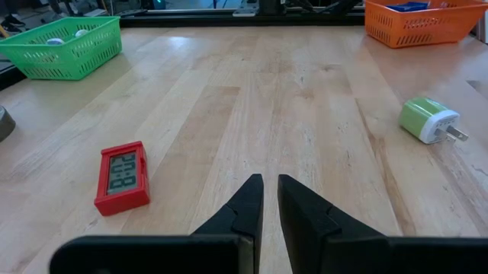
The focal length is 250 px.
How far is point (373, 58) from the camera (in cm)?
37.0
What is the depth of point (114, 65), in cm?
40.4
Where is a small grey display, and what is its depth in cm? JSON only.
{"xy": [123, 175], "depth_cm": 19.1}
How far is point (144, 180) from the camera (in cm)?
18.7
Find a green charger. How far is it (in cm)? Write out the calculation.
Position in the image: (428, 119)
Edges: (425, 142), (443, 106)
Span in pixels = sqrt((443 - 425)^2 + (142 - 106)^2) = 40 px
Real span: about 3.4 cm
Depth = focal length * real span / span in pixels = 250 * 3.4 / 40 = 21.2 cm
